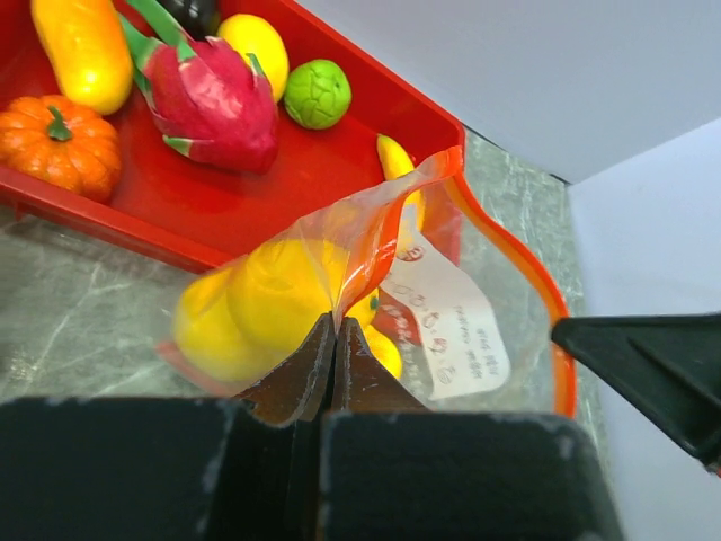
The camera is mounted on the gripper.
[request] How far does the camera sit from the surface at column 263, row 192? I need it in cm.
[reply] 43.6 centimetres from the camera.
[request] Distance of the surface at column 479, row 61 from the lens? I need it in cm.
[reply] Roughly 58.5 centimetres from the viewpoint.
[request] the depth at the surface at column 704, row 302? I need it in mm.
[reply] Roughly 634 millimetres from the viewpoint.
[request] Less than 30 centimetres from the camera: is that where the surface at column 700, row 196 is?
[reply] no
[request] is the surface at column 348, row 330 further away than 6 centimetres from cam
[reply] yes
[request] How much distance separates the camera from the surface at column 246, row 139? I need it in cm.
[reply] Approximately 35.7 centimetres.
